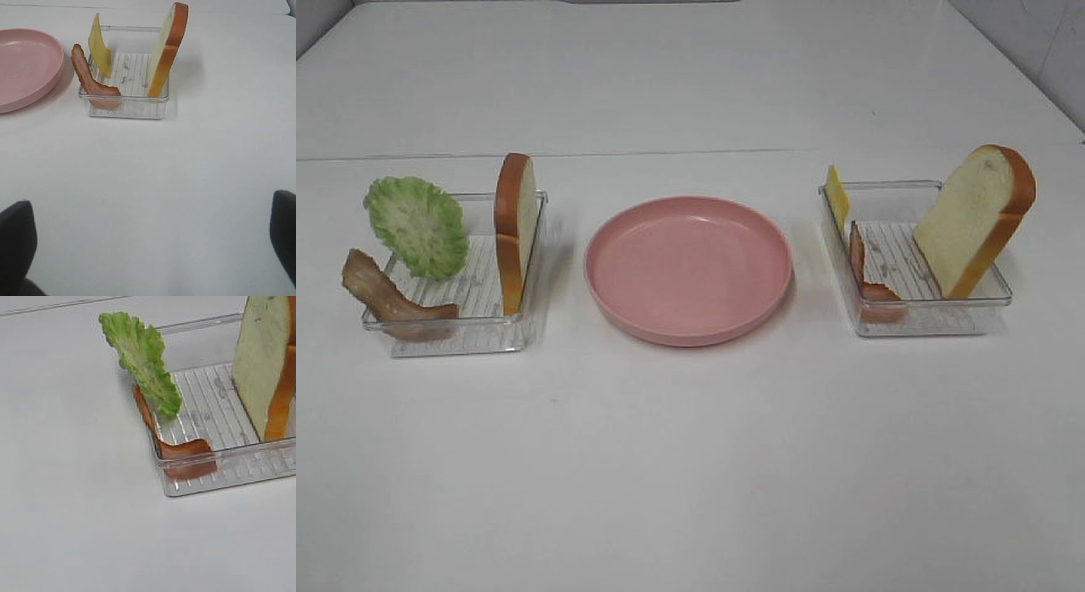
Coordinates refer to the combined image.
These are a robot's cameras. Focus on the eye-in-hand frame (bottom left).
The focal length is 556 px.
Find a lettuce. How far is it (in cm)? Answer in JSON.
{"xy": [142, 361], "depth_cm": 53.5}
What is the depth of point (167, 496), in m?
0.48
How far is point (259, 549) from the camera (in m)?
0.43
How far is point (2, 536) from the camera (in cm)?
45.9
